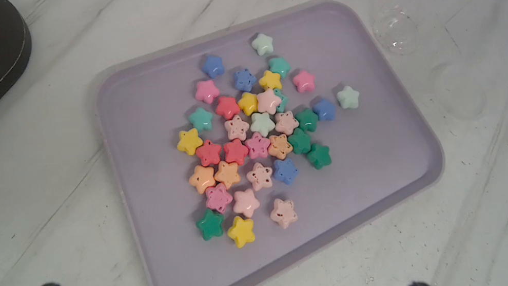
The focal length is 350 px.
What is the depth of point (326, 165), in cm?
33.3
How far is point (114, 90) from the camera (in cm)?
32.8
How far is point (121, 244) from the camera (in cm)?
28.2
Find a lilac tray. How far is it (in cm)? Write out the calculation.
Pixel: (386, 151)
Opposite edges: (126, 211), (386, 61)
Apparent size = √((386 − 126)² + (211 − 61)²) = 300 px
True size ≈ 30.7 cm
Distance = focal length × true size / apparent size = 350 × 30.7 / 300 = 35.8 cm
